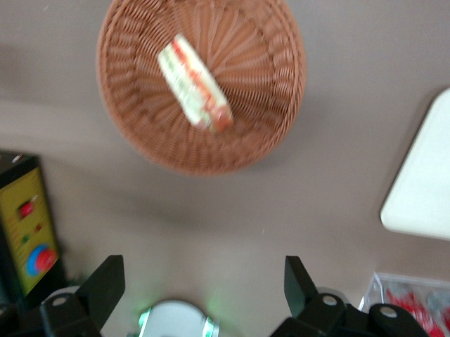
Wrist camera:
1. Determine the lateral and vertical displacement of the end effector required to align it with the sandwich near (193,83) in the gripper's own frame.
Left by 29 millimetres and up by 132 millimetres.
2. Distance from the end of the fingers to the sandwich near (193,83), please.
Roughly 246 millimetres.
